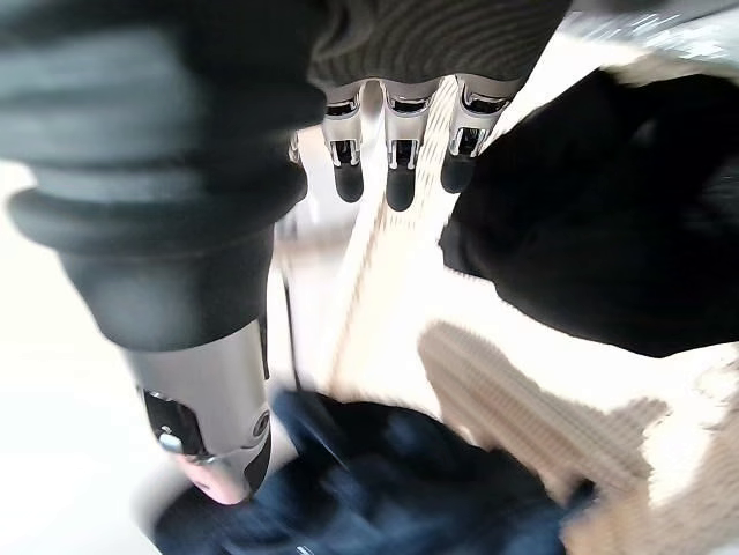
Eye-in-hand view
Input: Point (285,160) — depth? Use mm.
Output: 60 millimetres
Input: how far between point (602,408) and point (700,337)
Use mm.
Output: 116 millimetres
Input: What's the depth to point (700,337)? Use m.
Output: 0.159 metres
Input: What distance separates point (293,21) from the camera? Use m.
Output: 0.046 metres
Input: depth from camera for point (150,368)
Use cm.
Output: 7.3 centimetres
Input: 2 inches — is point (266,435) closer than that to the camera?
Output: no
